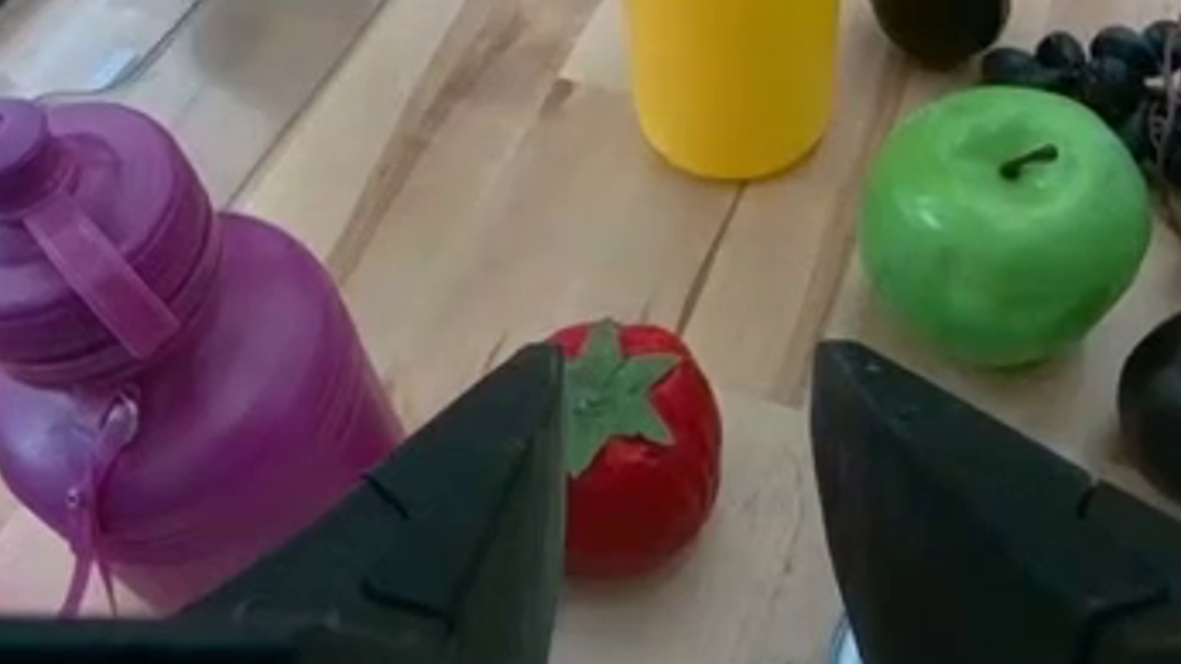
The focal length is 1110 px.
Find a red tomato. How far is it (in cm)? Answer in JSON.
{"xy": [631, 443], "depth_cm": 27.4}
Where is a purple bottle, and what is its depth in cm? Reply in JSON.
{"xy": [142, 333], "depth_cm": 17.3}
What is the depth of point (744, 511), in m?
0.32
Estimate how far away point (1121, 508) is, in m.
0.07
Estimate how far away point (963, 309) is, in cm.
30.7
